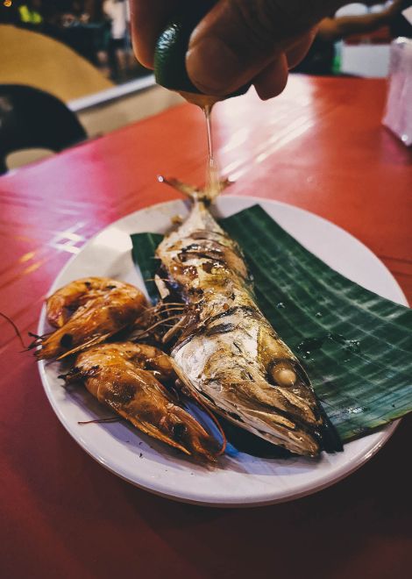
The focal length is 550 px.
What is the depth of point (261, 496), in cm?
32.0
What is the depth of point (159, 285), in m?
0.496
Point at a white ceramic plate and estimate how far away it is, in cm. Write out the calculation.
Position in the image: (163, 459)
Edges: (160, 493), (281, 203)
Span in pixels = sqrt((281 - 160)^2 + (493 - 203)^2) = 314 px
True span ≈ 20.0 cm
Depth = focal length * true span / span in pixels = 550 * 20.0 / 314 = 35.0 cm
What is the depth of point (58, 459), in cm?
37.9
